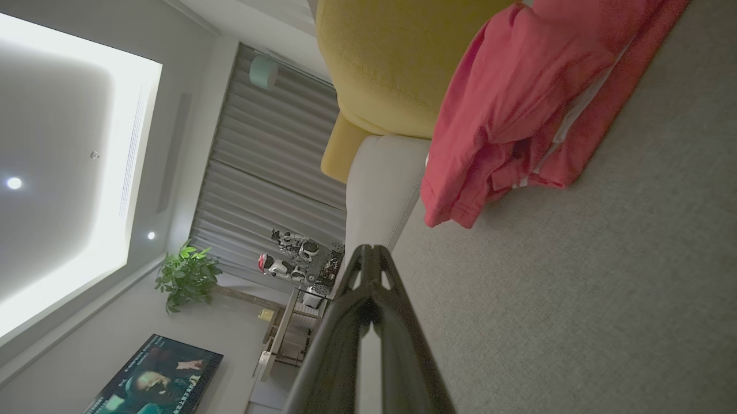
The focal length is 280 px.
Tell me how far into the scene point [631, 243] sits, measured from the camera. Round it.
About 14 cm.
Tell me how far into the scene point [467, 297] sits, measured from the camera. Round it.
About 24 cm.
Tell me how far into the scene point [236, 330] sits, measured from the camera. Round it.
About 330 cm.
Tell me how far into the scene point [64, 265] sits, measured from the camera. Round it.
About 248 cm.
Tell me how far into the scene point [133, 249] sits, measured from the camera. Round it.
About 330 cm.
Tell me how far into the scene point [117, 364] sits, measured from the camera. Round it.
About 238 cm.
